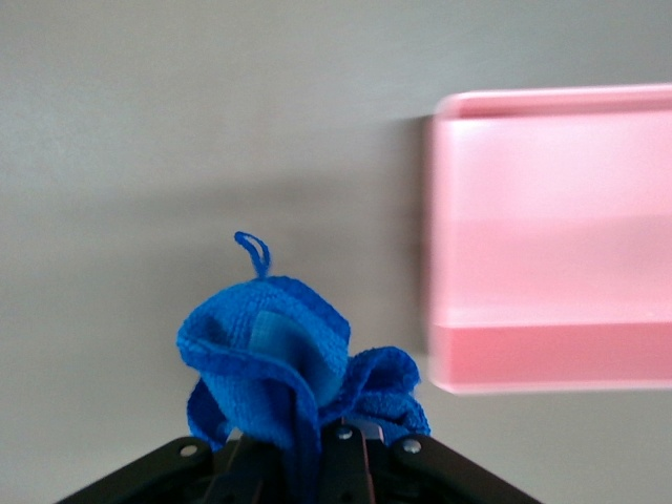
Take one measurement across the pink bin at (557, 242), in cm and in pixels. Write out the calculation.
Physical span ≈ 24.8 cm
Edge pixels: (548, 89), (548, 391)
Span in the image = 391 - 89 = 302 px
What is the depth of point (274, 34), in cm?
35.3
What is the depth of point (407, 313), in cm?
42.7
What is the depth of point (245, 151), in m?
0.384
